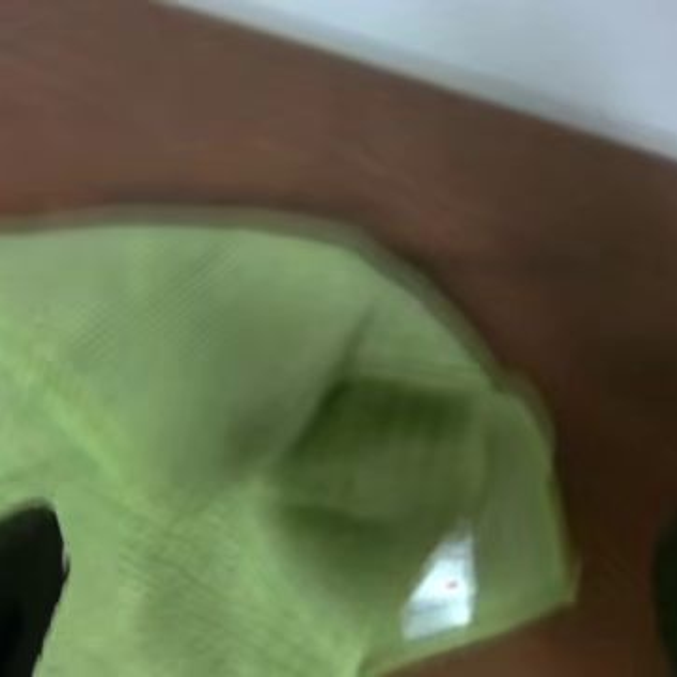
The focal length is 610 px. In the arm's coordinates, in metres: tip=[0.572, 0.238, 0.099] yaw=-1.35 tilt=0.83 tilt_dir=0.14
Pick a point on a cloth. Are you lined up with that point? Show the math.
Cloth: at (185, 373)
Going straight down, the gripper lands at: (325, 576)
Offset right in the picture ≈ -0.049 m
Offset up in the picture ≈ 0.062 m
Picture right, in the arm's axes = (cos(yaw), sin(yaw)) = (cos(-1.35), sin(-1.35)) = (0.219, -0.976)
Picture up, in the arm's axes = (-sin(yaw), cos(yaw)) = (0.976, 0.219)
Move = offset right × picture right + offset up × picture up = -0.049 × (0.219, -0.976) + 0.062 × (0.976, 0.219) = (0.050, 0.061) m
Goal = tip + move = (0.572, 0.238) + (0.050, 0.061) = (0.622, 0.299) m
Distance to move = √(0.050² + 0.061²) = 0.079 m
Lined up (within 0.02 m)? 0.079 ≥ 0.02, so no
